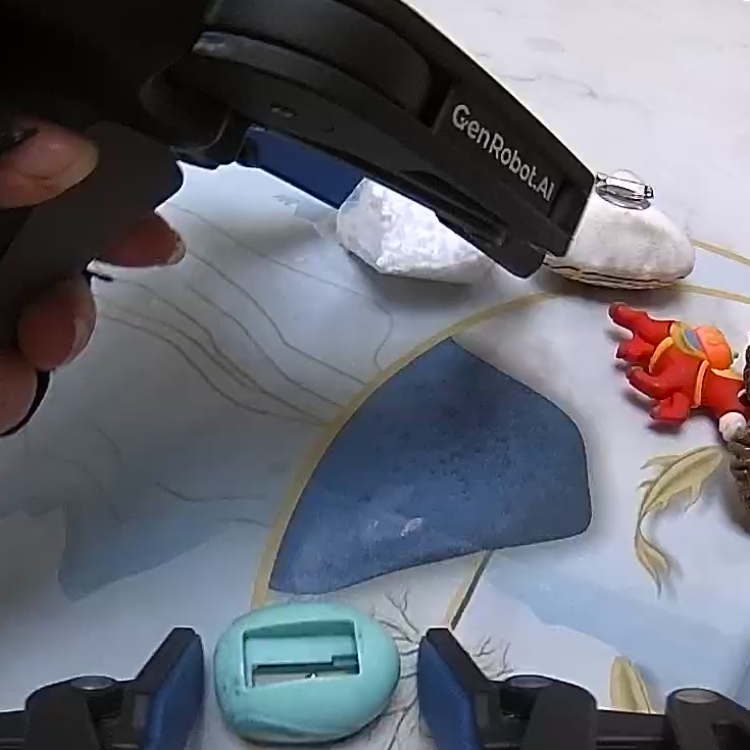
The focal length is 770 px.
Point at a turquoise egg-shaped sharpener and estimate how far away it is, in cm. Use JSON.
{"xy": [297, 669], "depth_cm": 15.8}
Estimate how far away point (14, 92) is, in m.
0.092
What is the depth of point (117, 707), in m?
0.099
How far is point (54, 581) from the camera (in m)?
0.190
